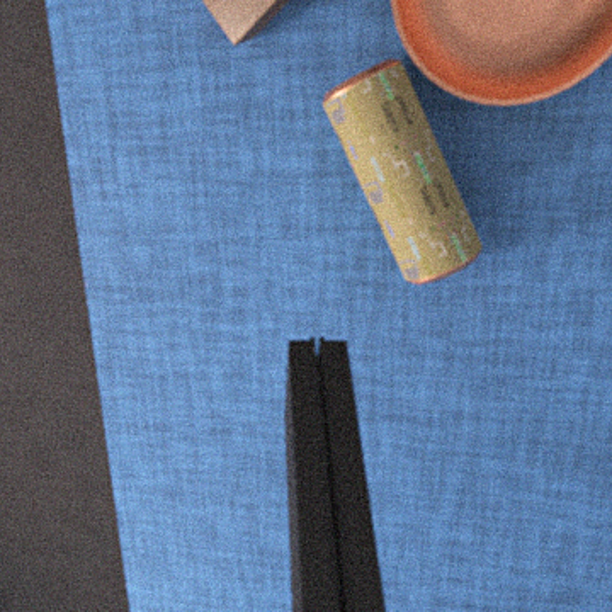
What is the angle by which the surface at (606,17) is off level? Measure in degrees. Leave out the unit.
46

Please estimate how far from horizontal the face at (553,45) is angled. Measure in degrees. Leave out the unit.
29

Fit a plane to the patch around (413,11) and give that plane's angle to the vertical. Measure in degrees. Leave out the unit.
44

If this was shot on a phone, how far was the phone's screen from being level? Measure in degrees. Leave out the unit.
21

